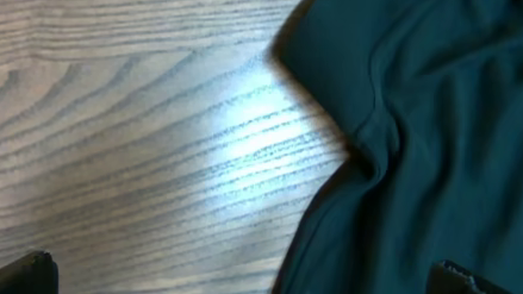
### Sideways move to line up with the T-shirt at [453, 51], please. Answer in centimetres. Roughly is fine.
13 cm right

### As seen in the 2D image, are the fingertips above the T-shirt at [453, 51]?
No

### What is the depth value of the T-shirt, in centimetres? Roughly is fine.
Approx. 23 cm

